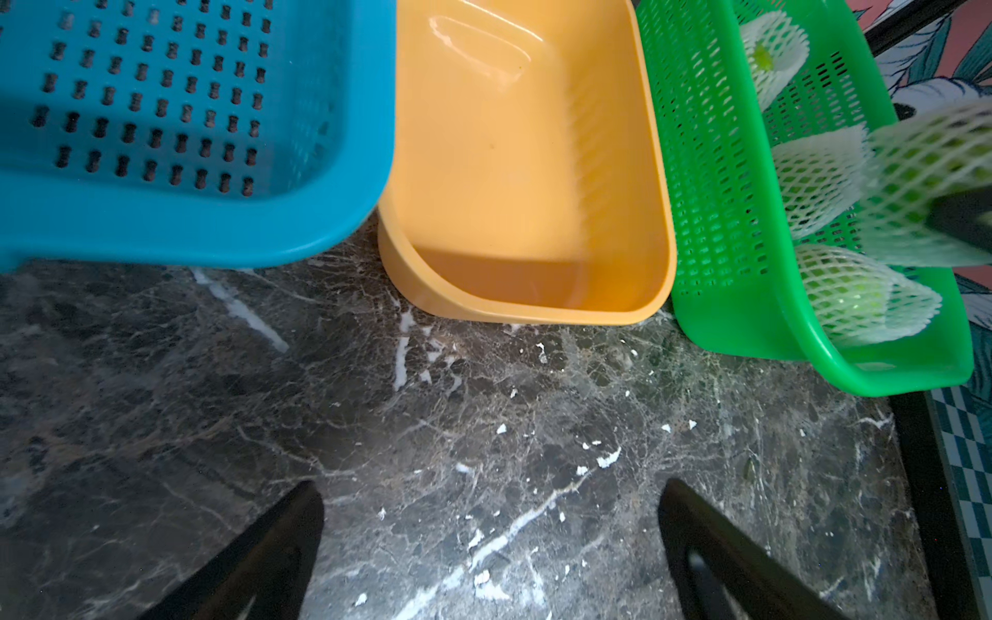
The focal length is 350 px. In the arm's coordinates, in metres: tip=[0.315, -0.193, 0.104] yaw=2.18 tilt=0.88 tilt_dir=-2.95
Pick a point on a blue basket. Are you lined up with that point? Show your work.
Blue basket: at (198, 123)
Spot straight below the gripper: (408, 464)
Offset right in the picture ≈ -0.111 m
Offset up in the picture ≈ 0.143 m
Picture right, in the arm's axes = (cos(yaw), sin(yaw)) = (cos(2.18), sin(2.18)) = (-0.572, 0.820)
Picture up, in the arm's axes = (-sin(yaw), cos(yaw)) = (-0.820, -0.572)
Move = offset right · picture right + offset up · picture up = -0.111 · (-0.572, 0.820) + 0.143 · (-0.820, -0.572) = (-0.054, -0.173) m
Target = tip + move = (0.315, -0.193) + (-0.054, -0.173) = (0.261, -0.366) m
Distance to move = √((-0.054)² + (-0.173)²) = 0.181 m
Lined up (within 0.02 m)? 0.181 ≥ 0.02, so no
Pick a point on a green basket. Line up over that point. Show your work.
Green basket: at (739, 295)
Spot straight below the gripper: (408, 464)
Offset right in the picture ≈ 0.185 m
Offset up in the picture ≈ 0.088 m
Picture right, in the arm's axes = (cos(yaw), sin(yaw)) = (cos(2.18), sin(2.18)) = (-0.572, 0.820)
Picture up, in the arm's axes = (-sin(yaw), cos(yaw)) = (-0.820, -0.572)
Move = offset right · picture right + offset up · picture up = 0.185 · (-0.572, 0.820) + 0.088 · (-0.820, -0.572) = (-0.178, 0.101) m
Target = tip + move = (0.315, -0.193) + (-0.178, 0.101) = (0.137, -0.092) m
Distance to move = √((-0.178)² + 0.101²) = 0.205 m
Already lined up (within 0.02 m)? 0.205 ≥ 0.02, so no
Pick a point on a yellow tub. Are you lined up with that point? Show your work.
Yellow tub: at (525, 229)
Spot straight below the gripper: (408, 464)
Offset right in the picture ≈ 0.066 m
Offset up in the picture ≈ 0.132 m
Picture right, in the arm's axes = (cos(yaw), sin(yaw)) = (cos(2.18), sin(2.18)) = (-0.572, 0.820)
Picture up, in the arm's axes = (-sin(yaw), cos(yaw)) = (-0.820, -0.572)
Move = offset right · picture right + offset up · picture up = 0.066 · (-0.572, 0.820) + 0.132 · (-0.820, -0.572) = (-0.146, -0.021) m
Target = tip + move = (0.315, -0.193) + (-0.146, -0.021) = (0.169, -0.214) m
Distance to move = √((-0.146)² + (-0.021)²) = 0.148 m
Lined up (within 0.02 m)? 0.148 ≥ 0.02, so no
